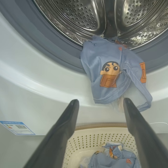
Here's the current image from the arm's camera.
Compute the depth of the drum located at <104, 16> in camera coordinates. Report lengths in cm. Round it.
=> I'd say 44 cm.
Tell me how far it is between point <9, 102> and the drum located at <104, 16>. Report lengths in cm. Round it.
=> roughly 42 cm
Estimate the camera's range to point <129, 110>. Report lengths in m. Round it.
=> The camera is 0.08 m from point <129, 110>.
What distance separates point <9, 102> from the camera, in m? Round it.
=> The depth is 0.27 m.
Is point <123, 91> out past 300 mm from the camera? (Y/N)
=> N
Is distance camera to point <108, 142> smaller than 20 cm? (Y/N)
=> N
